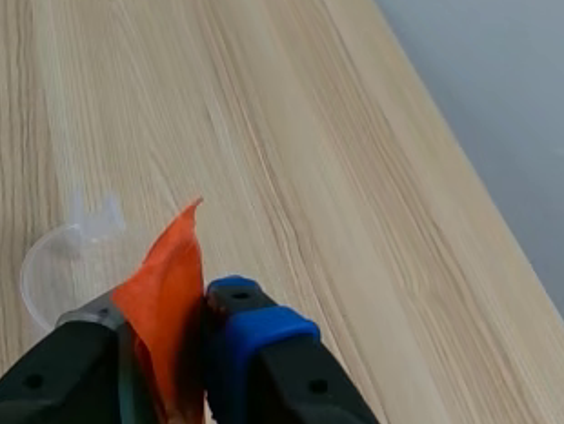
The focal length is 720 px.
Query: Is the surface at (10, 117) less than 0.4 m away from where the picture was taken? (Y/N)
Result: N
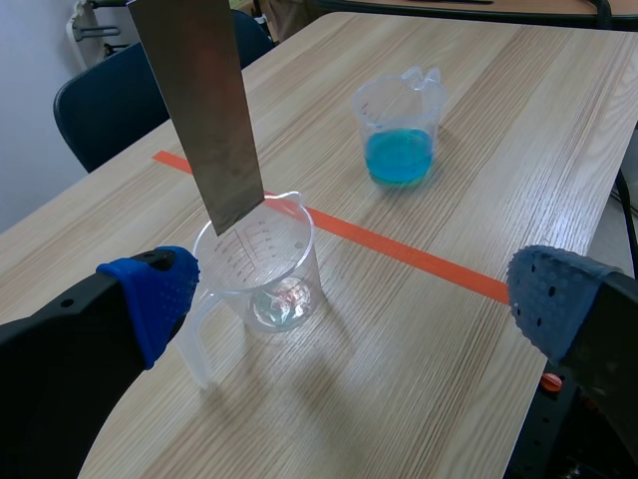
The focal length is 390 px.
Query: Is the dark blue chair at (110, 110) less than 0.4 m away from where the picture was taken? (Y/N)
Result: N
